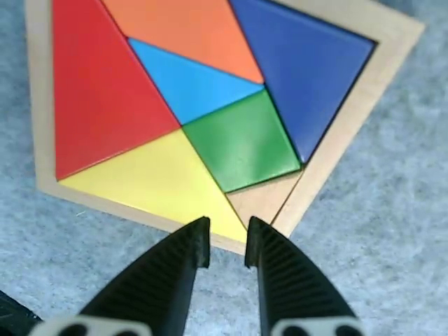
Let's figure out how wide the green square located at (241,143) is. 3.5 cm.
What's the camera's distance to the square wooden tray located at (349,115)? 11.3 cm.
